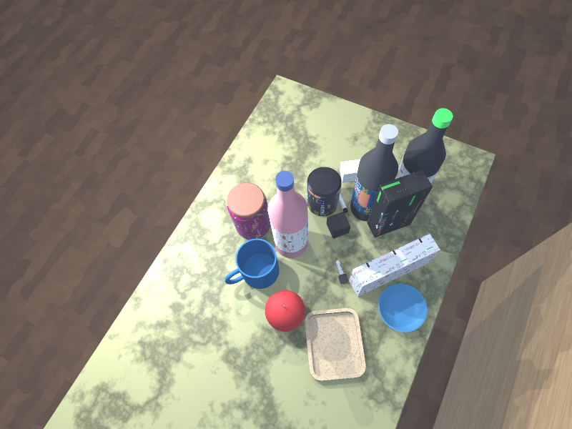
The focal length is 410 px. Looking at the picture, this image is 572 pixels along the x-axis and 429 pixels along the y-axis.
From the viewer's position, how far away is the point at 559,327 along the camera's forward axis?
0.933 m

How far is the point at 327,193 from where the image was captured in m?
0.867

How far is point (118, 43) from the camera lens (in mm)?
2345

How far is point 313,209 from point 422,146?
11.19 inches

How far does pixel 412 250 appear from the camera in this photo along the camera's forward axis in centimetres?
82.7

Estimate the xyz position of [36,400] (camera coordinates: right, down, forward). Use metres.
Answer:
(-0.965, 0.719, 1.585)

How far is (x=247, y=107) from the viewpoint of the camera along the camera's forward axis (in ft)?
6.932

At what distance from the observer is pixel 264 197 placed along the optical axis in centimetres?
86.3

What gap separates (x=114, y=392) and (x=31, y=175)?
1.583 metres

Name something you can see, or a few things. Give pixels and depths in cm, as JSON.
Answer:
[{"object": "bowl", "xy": [402, 307], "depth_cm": 86.6}, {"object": "mug", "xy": [255, 264], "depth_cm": 92.1}, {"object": "bottle", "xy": [289, 217], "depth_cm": 74.2}]

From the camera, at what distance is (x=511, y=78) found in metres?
2.105

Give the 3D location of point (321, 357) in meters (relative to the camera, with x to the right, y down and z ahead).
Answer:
(0.072, 0.291, 0.835)

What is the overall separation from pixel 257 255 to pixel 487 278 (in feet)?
3.902

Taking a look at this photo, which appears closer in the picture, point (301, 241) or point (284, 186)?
point (284, 186)

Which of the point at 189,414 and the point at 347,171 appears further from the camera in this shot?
the point at 347,171

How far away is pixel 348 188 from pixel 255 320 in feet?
1.250

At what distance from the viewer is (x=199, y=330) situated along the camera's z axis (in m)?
0.872

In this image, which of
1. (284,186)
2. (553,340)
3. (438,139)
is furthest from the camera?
(553,340)
